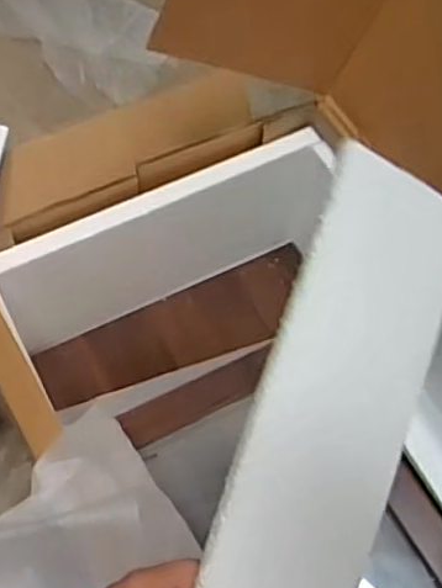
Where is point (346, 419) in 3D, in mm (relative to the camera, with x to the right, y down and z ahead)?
(78, 78, 448)

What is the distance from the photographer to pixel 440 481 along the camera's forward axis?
796mm

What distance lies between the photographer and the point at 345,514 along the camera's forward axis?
43.9 cm

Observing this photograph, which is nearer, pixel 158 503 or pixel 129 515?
pixel 129 515

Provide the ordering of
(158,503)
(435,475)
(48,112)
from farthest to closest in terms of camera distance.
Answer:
(48,112) > (435,475) > (158,503)

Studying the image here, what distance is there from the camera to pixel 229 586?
40.8 centimetres

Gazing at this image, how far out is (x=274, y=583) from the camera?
42.0 centimetres

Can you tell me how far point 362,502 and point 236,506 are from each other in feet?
0.281

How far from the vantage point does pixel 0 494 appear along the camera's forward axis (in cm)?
87.8

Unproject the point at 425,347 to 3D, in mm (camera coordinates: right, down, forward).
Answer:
(134, 35, 480)

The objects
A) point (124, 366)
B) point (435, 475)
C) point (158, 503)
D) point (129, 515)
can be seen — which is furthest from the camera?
point (124, 366)

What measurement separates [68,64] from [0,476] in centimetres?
69.4

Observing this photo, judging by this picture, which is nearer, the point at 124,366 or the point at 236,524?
the point at 236,524

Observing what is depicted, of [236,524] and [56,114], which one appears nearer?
[236,524]

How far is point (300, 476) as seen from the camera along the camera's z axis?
0.426 m

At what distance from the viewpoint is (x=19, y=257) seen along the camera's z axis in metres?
0.760

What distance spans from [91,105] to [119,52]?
119 mm

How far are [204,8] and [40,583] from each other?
546mm

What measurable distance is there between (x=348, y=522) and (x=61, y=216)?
1.575 feet

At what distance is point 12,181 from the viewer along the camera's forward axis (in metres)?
0.954

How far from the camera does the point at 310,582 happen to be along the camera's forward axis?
16.96 inches

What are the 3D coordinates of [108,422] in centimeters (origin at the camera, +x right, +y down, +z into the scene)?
(-11.1, 12.6, 69.9)

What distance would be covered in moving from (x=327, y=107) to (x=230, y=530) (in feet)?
1.896
